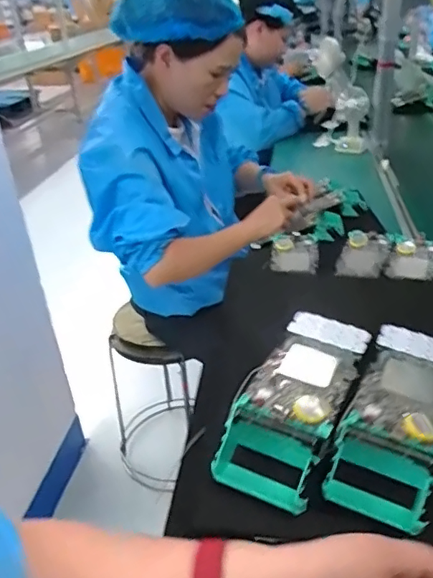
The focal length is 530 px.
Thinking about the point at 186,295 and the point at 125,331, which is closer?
the point at 186,295

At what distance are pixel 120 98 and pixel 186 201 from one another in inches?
8.98

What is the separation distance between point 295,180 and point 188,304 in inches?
14.28

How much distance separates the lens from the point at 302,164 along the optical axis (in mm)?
1714

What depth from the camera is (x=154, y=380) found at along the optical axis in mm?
1615

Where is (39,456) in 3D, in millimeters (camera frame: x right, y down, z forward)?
(-497, 472, 1525)

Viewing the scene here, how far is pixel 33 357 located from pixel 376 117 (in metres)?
1.22

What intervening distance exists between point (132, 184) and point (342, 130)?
3.418 feet

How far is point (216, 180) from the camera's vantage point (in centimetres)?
129.9

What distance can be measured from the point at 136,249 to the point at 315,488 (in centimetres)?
67.3

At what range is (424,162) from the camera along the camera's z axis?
215.2 cm

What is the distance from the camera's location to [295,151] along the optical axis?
1.75 metres

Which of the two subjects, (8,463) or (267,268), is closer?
(267,268)

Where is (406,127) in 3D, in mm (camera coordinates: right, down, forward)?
(774, -659, 2170)

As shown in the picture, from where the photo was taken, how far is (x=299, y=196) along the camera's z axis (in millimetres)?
1113

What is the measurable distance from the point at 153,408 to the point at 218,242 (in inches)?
30.71

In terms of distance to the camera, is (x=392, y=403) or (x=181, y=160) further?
(x=181, y=160)

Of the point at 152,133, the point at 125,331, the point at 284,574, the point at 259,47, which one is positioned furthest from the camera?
the point at 259,47

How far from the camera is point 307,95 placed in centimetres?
195.8

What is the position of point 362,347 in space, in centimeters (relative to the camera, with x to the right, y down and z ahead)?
(12.4, 4.9, 44.2)

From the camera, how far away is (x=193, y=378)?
130.3 cm

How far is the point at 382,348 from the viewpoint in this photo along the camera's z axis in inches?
16.94

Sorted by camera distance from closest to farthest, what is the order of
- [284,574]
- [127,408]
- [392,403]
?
[284,574], [392,403], [127,408]
